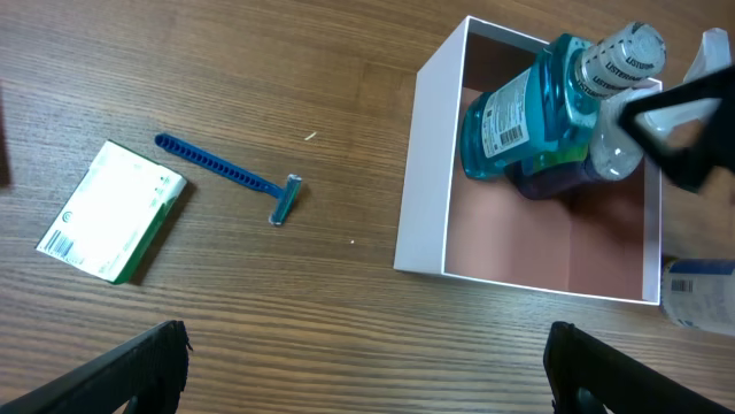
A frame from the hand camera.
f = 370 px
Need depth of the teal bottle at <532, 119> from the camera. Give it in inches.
10.2 inches
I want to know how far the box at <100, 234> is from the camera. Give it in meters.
0.251 meters
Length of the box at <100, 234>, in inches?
3.3 inches
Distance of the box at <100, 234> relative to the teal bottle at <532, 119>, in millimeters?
308 millimeters
